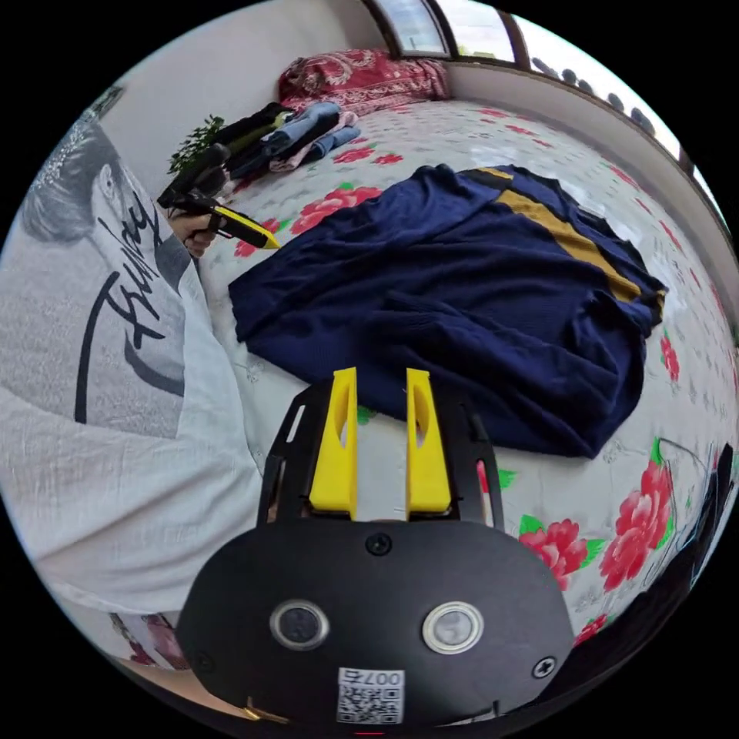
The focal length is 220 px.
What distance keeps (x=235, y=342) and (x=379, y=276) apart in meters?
0.227

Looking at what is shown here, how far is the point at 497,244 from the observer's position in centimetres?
21.9

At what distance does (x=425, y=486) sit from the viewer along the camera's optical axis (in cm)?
6.3

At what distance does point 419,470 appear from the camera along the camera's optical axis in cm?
6.7

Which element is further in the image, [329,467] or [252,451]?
[252,451]

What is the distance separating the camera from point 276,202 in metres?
0.415

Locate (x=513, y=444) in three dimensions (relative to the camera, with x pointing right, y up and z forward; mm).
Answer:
(131, -60, 170)

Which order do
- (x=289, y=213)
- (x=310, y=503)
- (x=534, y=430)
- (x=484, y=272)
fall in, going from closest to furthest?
1. (x=310, y=503)
2. (x=534, y=430)
3. (x=484, y=272)
4. (x=289, y=213)

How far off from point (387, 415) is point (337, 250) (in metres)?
0.238

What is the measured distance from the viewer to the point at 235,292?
12.16 inches

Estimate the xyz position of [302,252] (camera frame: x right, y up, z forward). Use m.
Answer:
(-0.109, 0.201, 0.299)

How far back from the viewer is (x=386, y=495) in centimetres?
18.6

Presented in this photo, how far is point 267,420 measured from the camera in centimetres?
23.7

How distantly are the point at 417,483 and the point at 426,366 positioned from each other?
0.154 metres

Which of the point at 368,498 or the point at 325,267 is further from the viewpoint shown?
the point at 325,267

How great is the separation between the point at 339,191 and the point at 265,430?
47.6 cm

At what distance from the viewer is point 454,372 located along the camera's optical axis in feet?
0.651

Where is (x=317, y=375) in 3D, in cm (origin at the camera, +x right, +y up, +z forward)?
(-5.9, 0.5, 23.2)

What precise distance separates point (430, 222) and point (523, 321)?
0.626ft

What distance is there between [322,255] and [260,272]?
0.116 metres

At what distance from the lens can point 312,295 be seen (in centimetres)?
26.7

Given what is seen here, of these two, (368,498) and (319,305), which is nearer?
(368,498)

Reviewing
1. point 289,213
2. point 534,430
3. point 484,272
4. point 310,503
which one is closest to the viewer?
point 310,503
